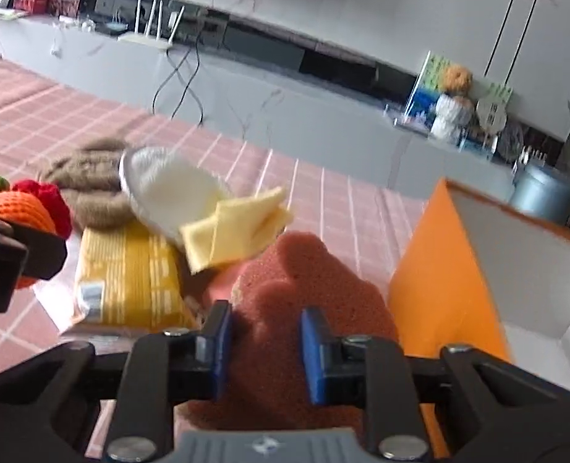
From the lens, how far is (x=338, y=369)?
0.095 m

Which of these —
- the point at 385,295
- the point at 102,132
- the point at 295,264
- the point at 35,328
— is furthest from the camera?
the point at 102,132

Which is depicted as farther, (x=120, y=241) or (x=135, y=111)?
(x=135, y=111)

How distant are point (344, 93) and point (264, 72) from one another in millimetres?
320

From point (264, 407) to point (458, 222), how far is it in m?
0.213

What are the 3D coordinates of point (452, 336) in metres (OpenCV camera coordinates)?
(0.090, 0.057, 0.234)

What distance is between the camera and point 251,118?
1586mm

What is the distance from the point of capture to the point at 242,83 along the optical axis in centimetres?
153.1

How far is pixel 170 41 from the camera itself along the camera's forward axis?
5.317ft

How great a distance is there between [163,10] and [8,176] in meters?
1.507

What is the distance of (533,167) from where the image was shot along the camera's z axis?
4.707ft

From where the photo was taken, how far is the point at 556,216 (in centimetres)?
139.4

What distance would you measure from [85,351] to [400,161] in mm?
1607

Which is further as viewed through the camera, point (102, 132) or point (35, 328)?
point (102, 132)

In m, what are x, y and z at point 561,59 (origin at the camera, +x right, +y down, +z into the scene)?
(1.158, -0.693, 1.575)

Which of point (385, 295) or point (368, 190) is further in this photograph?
point (368, 190)

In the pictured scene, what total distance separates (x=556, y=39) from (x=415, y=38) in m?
0.619

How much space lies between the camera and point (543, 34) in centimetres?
154.3

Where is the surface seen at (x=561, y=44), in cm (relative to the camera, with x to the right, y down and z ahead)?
(115.2, -74.9, 154.8)

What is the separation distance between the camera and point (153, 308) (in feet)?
0.842

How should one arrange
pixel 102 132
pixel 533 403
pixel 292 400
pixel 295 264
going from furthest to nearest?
pixel 102 132 > pixel 295 264 > pixel 292 400 > pixel 533 403

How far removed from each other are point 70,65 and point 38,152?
135.7 centimetres

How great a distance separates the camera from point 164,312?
0.258 metres
